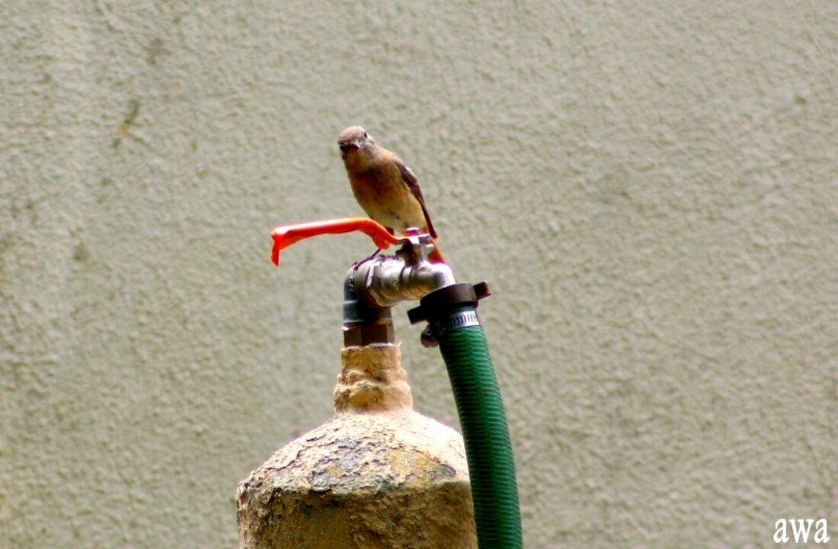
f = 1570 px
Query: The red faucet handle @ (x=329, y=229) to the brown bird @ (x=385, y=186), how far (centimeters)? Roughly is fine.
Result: 32
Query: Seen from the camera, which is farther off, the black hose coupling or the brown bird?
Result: brown bird
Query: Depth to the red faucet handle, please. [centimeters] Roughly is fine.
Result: 106
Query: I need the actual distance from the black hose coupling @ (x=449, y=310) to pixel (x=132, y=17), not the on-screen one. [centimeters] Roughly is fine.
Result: 81
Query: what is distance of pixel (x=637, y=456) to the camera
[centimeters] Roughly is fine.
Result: 162
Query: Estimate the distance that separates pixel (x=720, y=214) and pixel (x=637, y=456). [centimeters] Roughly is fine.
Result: 27
